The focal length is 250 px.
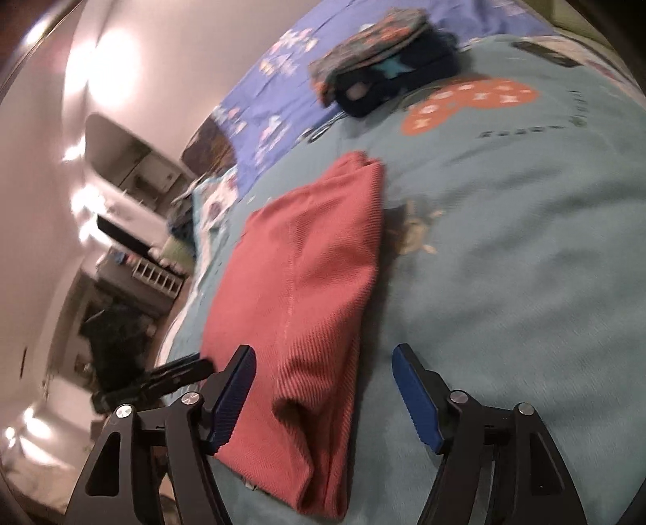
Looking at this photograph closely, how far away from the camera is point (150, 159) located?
8.506 ft

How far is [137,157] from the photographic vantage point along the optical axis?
2.435 meters

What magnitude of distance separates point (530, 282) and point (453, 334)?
4.2 centimetres

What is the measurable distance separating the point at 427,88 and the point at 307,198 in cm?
21.5

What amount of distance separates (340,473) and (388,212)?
159 mm

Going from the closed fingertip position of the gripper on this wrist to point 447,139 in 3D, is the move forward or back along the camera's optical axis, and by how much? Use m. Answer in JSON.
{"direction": "forward", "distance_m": 0.022}

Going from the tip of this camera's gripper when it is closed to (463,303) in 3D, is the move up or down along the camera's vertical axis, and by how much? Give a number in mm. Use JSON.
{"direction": "up", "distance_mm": 27}

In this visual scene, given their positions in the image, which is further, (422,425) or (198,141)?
(198,141)

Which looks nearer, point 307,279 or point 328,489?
point 328,489

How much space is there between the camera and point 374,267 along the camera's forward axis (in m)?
0.131

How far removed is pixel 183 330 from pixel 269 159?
2.370ft

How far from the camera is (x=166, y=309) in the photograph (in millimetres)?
3508

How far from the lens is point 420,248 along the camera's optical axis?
0.129m

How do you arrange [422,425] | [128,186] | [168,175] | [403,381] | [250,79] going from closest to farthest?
1. [422,425]
2. [403,381]
3. [250,79]
4. [128,186]
5. [168,175]

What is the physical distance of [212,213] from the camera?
1.117m

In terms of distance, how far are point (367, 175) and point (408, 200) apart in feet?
0.106

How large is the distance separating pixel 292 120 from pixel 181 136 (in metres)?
1.072

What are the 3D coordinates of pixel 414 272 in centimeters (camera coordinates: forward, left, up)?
(12.5, -4.7, 0.5)

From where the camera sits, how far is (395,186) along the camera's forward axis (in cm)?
17.2

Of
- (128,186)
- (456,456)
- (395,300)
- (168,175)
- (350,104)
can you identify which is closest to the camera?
(456,456)

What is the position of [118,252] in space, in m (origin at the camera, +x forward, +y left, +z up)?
(3.030, 3.386, 0.480)

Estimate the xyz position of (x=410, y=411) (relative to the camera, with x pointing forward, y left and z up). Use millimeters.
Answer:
(81, -32, -49)

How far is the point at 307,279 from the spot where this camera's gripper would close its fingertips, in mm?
43

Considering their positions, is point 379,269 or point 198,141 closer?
point 379,269

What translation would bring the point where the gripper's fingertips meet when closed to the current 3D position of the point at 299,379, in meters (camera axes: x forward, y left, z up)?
(-0.029, 0.012, -0.005)

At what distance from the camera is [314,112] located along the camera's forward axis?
65.1 centimetres

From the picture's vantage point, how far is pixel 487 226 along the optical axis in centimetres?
10.3
